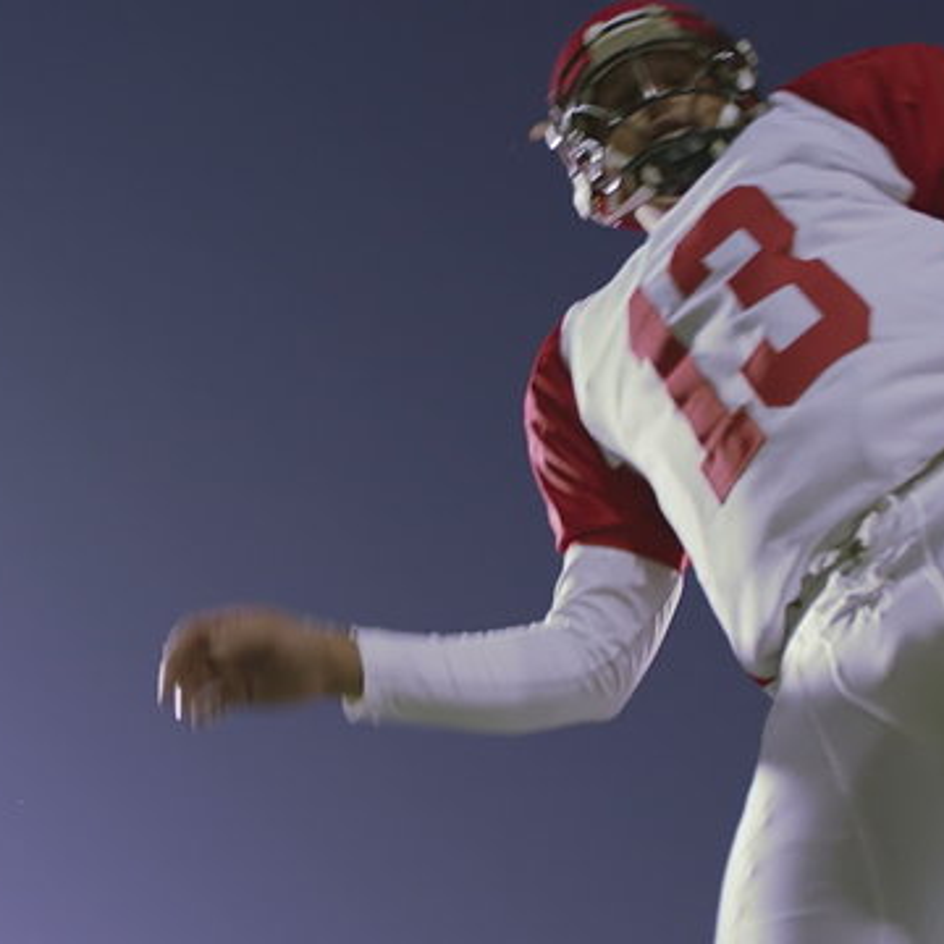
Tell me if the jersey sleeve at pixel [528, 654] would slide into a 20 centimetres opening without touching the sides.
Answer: yes
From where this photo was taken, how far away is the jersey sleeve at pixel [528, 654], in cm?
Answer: Looks like 220.5 centimetres.
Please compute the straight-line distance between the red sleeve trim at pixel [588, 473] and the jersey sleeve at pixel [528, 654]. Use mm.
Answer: 304 millimetres or so.
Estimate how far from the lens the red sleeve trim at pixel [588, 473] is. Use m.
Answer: 2.430 metres or so.
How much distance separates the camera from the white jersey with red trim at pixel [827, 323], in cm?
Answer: Roughly 200.8 centimetres from the viewpoint.
